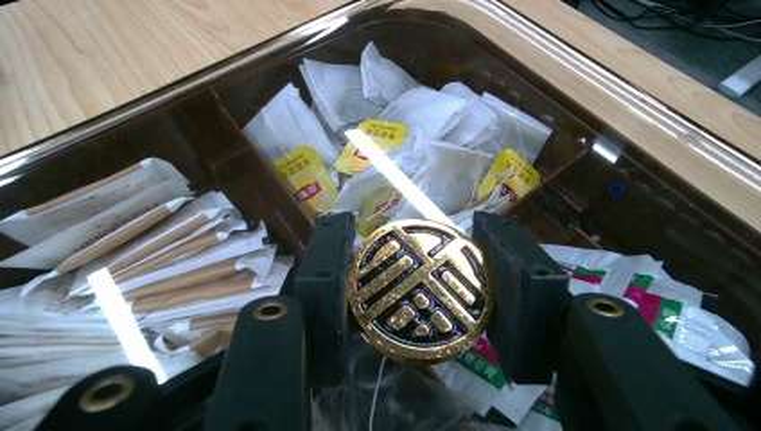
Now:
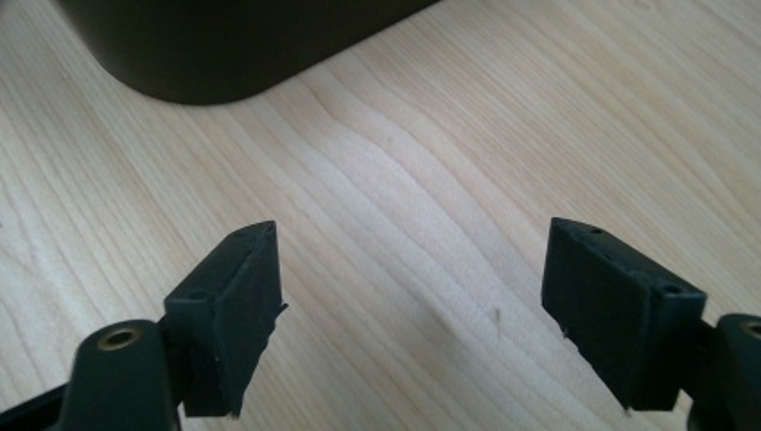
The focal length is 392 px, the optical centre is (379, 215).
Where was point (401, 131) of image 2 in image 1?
out of view
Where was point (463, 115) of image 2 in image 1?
out of view
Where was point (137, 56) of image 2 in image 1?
out of view
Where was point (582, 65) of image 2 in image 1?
out of view
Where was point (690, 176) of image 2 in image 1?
out of view
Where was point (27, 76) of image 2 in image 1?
out of view
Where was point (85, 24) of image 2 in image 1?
out of view
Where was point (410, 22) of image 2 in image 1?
out of view
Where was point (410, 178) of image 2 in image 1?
out of view
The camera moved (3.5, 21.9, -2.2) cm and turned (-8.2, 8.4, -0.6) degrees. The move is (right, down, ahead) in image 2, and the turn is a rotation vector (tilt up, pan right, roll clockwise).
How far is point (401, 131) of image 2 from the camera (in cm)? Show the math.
Same point in image 1: out of view, so can't triangulate
Estimated depth ~ 15.6 cm
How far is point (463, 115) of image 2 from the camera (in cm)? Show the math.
Same point in image 1: out of view, so can't triangulate
Estimated depth ~ 16.5 cm
